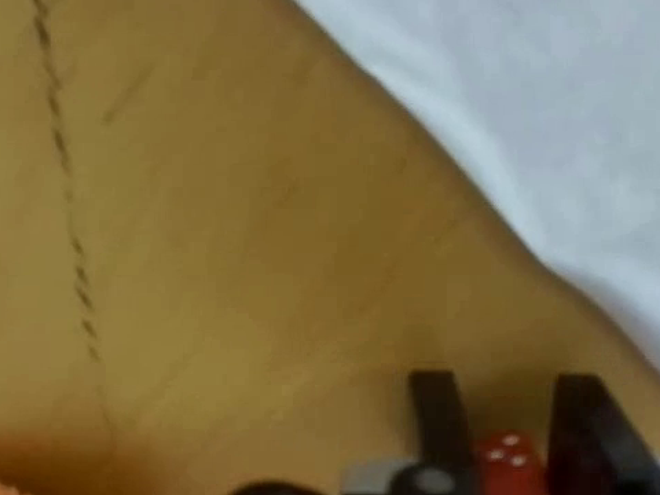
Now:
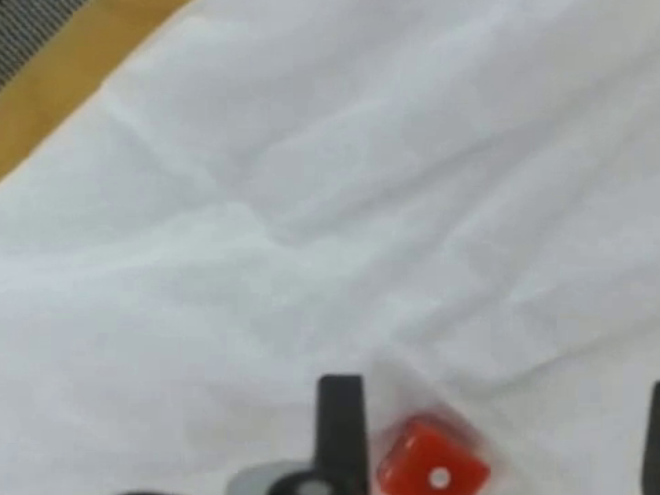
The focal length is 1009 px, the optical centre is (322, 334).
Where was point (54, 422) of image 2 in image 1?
out of view
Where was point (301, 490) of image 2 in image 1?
on the gripper
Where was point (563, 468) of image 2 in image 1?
out of view
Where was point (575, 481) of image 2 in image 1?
out of view
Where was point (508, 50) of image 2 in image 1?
out of view
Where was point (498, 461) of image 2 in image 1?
out of view
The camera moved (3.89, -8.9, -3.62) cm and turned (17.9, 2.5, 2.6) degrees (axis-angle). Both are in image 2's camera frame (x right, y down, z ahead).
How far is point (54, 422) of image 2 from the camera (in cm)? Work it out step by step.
Match in image 1: out of view, so can't triangulate
Depth by eye ~ 18.6 cm
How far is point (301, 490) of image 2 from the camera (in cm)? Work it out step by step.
Match in image 1: it moves with the camera, so can't triangulate
Depth by eye ~ 12.5 cm
